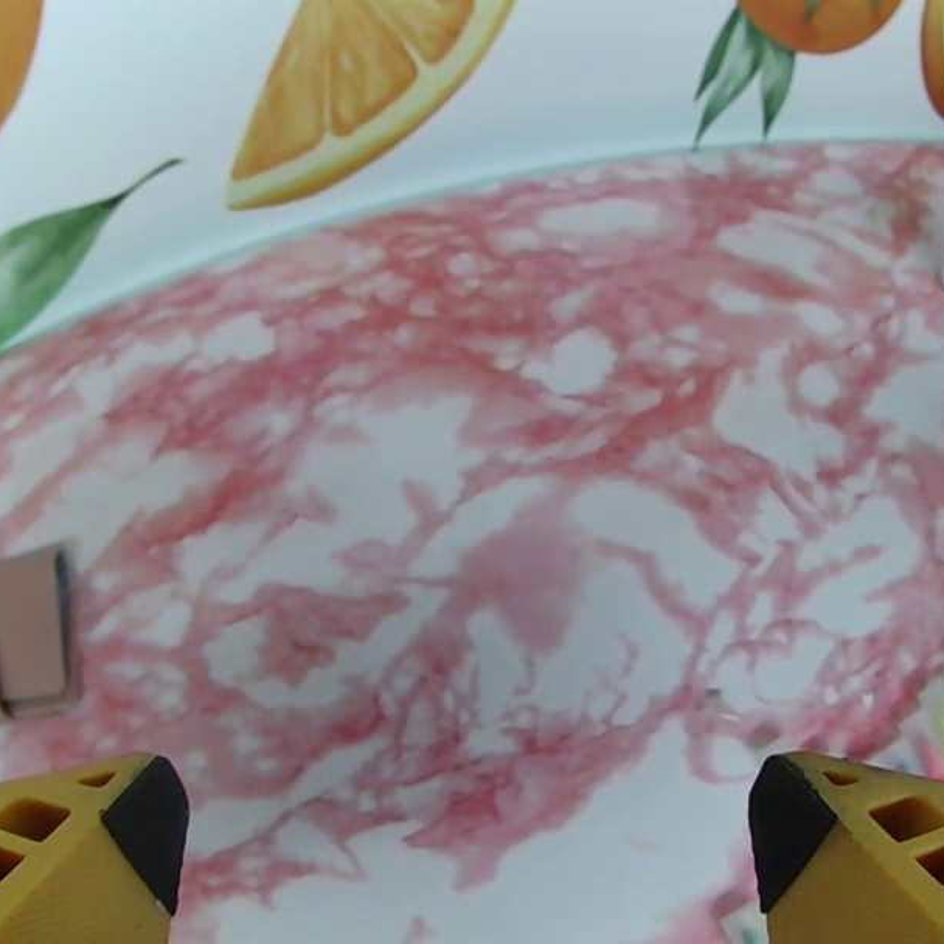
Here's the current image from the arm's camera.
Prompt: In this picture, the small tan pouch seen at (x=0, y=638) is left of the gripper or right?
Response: My answer: left.

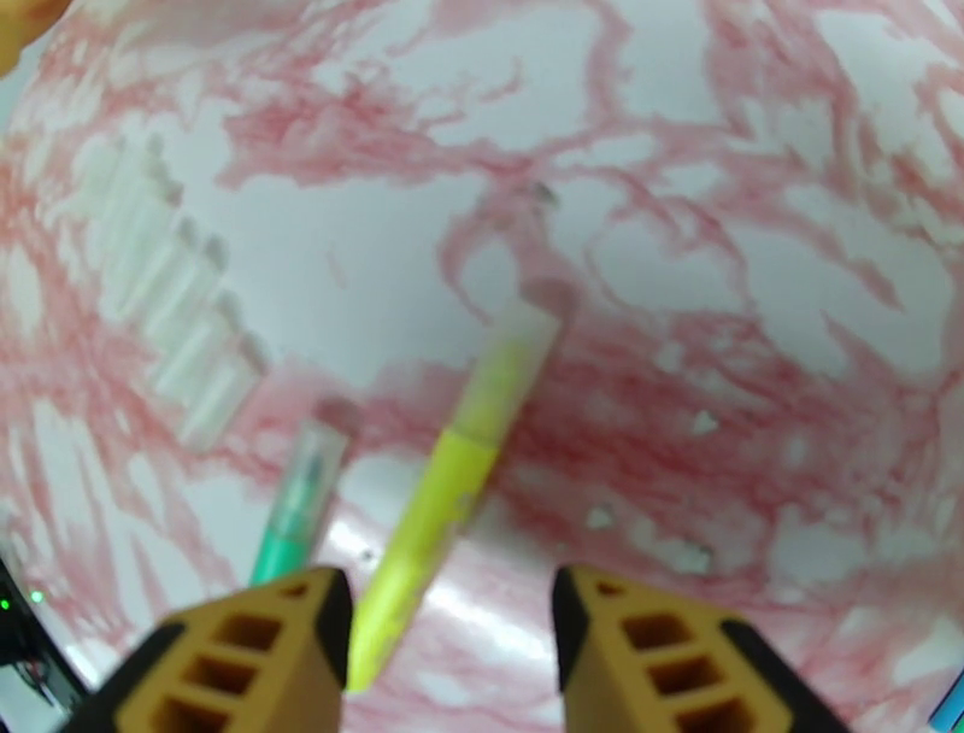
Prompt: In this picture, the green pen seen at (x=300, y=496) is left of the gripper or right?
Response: My answer: left.

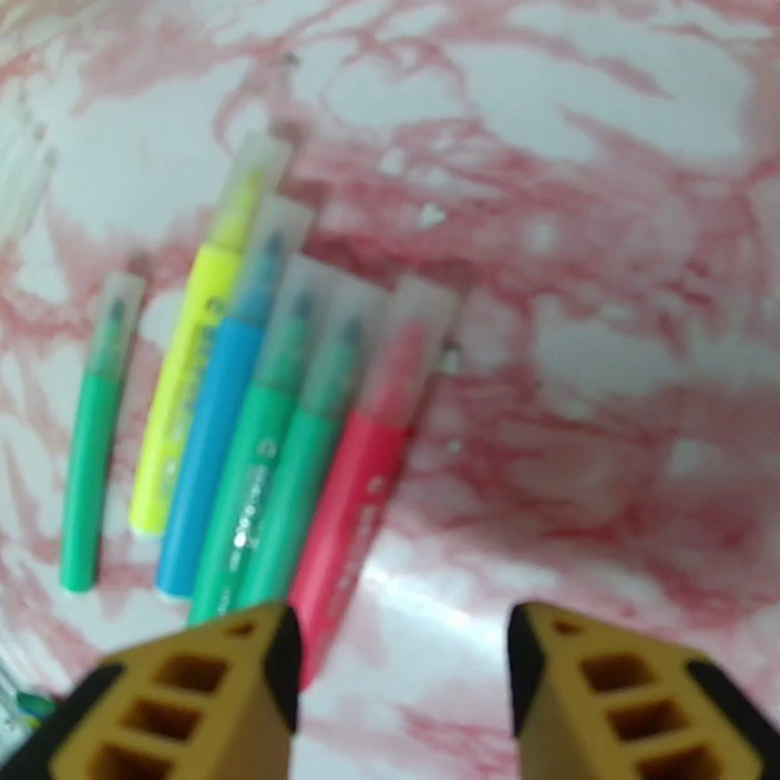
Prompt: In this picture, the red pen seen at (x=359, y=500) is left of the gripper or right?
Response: My answer: left.

